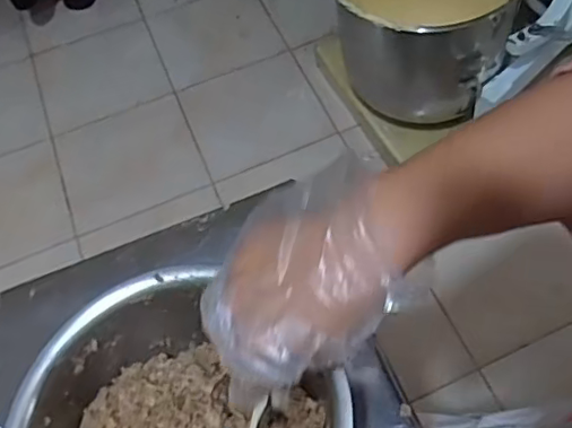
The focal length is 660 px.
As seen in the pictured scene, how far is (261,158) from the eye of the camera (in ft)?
5.11

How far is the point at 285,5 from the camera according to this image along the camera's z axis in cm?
164.1

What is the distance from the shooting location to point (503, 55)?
1.17m

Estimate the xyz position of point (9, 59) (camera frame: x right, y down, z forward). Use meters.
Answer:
(-0.692, -0.392, 1.709)

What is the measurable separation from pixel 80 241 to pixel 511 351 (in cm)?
88.7

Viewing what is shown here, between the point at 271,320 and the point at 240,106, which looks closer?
the point at 271,320

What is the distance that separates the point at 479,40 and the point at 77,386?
91.7 cm

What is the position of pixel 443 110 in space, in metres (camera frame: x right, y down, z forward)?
(0.310, -0.205, 1.260)

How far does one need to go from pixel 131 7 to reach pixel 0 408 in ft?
4.76

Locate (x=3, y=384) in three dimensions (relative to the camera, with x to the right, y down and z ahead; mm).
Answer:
(-203, 123, 503)

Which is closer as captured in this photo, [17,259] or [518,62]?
[518,62]

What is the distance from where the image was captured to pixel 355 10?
1.07 metres

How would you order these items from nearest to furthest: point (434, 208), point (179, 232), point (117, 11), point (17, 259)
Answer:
point (434, 208) < point (179, 232) < point (17, 259) < point (117, 11)

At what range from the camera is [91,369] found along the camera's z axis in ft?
1.45

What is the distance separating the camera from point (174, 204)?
4.565ft

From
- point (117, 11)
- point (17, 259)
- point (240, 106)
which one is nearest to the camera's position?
point (17, 259)

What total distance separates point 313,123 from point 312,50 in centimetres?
21.4

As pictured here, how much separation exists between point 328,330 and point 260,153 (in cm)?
126.7

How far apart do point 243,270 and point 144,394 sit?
145 millimetres

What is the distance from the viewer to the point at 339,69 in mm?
1543

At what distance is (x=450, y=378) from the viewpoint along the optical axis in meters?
1.15

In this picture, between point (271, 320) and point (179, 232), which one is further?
point (179, 232)

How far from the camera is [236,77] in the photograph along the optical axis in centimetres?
162.6
